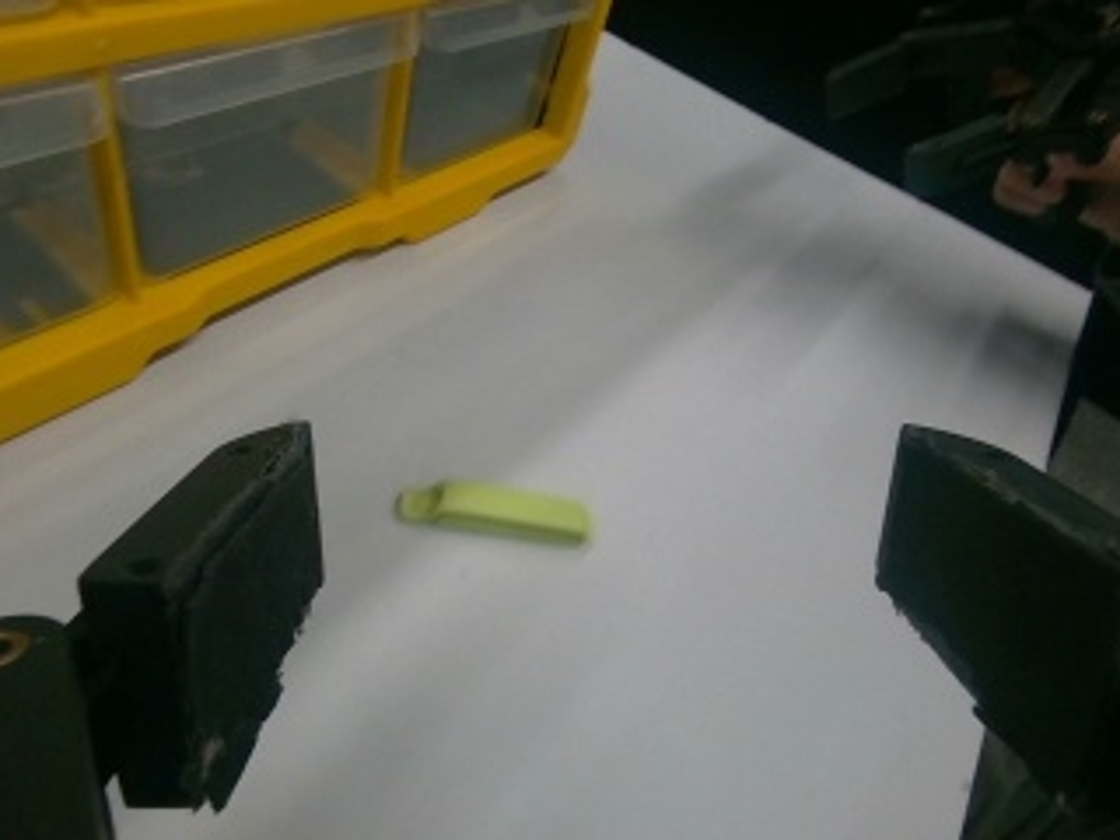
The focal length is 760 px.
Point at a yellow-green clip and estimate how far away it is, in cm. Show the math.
Position in the image: (467, 505)
Endpoints: (402, 495), (589, 523)
Apparent span = sqrt((589 - 402)**2 + (523 - 495)**2) = 189 px
Real span ~ 6.6 cm
Depth = focal length * real span / apparent span = 760 * 6.6 / 189 = 26.5 cm
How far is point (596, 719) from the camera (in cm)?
23.5
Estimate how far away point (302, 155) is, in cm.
29.1
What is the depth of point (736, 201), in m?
0.468
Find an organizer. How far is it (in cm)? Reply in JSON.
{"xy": [89, 166], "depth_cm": 22.2}
